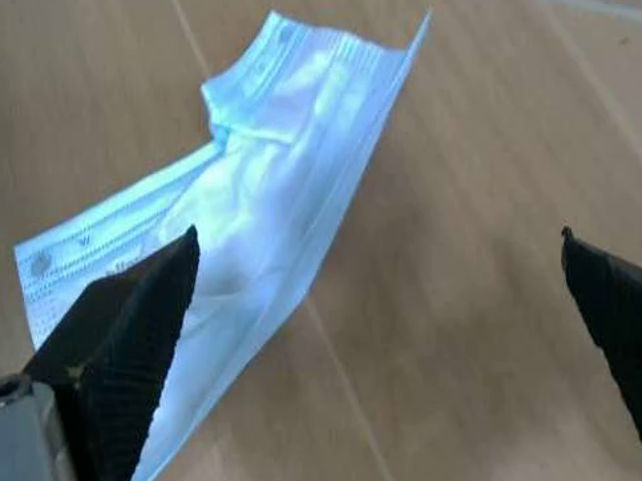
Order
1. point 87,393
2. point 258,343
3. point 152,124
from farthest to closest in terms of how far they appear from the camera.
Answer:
1. point 152,124
2. point 258,343
3. point 87,393

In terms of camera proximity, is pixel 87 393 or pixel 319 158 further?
pixel 319 158

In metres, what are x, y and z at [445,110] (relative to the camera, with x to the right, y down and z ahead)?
(0.055, -0.043, 0.189)

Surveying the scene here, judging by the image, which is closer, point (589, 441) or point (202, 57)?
point (589, 441)

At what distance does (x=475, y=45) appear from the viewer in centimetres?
19.6

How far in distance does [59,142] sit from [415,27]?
16.6 centimetres

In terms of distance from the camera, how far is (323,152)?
16.8 centimetres

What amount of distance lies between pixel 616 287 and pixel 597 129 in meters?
0.111

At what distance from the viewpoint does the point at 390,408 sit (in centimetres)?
16.4

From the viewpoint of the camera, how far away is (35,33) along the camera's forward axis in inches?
8.16

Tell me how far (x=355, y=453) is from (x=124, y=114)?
14.8 cm

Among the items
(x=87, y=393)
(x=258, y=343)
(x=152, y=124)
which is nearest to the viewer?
(x=87, y=393)

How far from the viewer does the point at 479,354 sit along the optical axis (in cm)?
16.7

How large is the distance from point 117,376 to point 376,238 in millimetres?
116

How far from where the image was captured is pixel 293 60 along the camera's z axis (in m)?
0.184

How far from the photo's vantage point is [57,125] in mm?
196

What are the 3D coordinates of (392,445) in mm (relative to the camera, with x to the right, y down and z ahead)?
(27, 58, 162)

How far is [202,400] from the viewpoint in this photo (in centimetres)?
15.9

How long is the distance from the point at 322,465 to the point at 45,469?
0.374 feet

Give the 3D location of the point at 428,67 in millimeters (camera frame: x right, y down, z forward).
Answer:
(49, -59, 194)

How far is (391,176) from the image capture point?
0.184 m

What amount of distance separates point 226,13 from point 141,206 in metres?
0.080

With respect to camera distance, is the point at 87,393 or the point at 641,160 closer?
the point at 87,393
